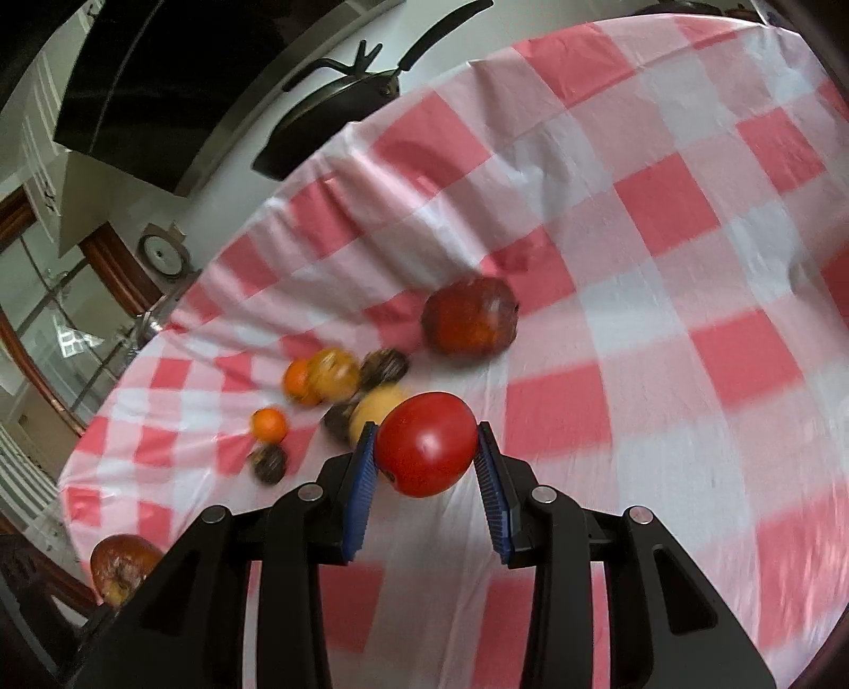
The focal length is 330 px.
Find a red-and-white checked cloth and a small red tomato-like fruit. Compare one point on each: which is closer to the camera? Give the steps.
Red-and-white checked cloth: at (652, 175), depth ≈ 14.7 cm
Small red tomato-like fruit: at (425, 443), depth ≈ 10.0 cm
Compare the depths: 10.0 < 14.7
Closer to the camera: small red tomato-like fruit
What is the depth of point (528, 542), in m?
0.064
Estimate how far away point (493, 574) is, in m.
0.114
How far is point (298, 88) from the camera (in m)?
0.595
